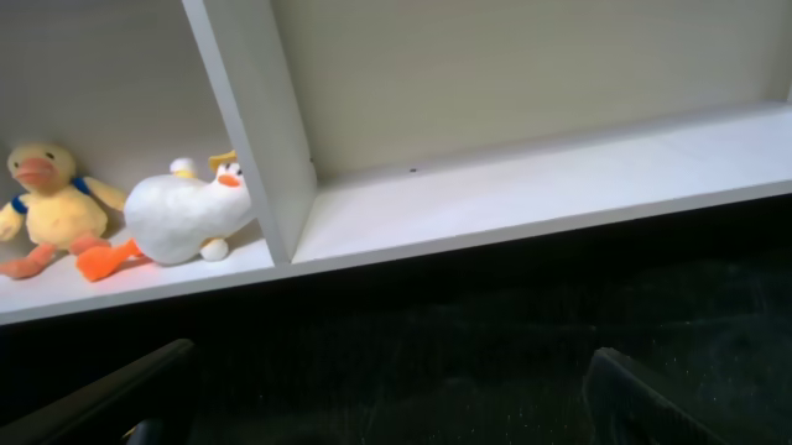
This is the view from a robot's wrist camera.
When handing tools across in bottom-to-top image order, which of the yellow duck near x=51, y=203 or the divider near x=254, y=124 passes over first?
=> the yellow duck
Suppose a robot labels objects in order along a horizontal pass, and the divider near x=254, y=124 gets a later label than the yellow duck near x=51, y=203. Did it start at the left or right?
=> left
Suppose a fan blew on the divider near x=254, y=124 from the side that faces the centre of the picture. Which way would it get pushed, left or right?
=> left
Fill the blank with left or right so the sentence is incorrect for the camera view: 'The gripper is not to the ___ of the yellow duck near x=51, y=203.'
=> right
